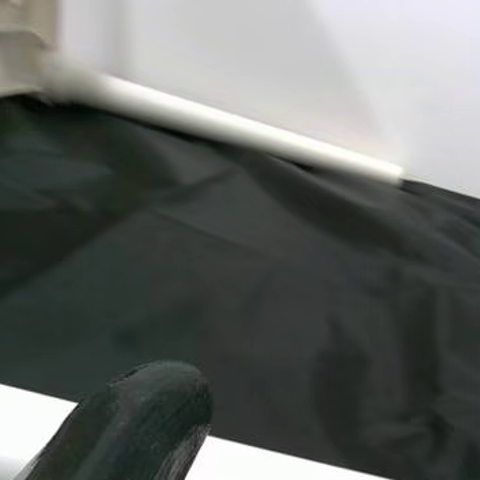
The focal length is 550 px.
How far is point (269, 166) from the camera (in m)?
0.504
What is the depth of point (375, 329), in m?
0.286
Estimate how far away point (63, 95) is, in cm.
54.6
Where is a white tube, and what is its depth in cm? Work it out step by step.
Position in the image: (68, 80)
Edge pixels: (42, 72), (349, 172)
Apparent size = √((349 - 42)² + (172 - 72)²) = 323 px
Physical size ≈ 31.0 cm
Depth = focal length × physical size / apparent size = 550 × 31.0 / 323 = 52.8 cm
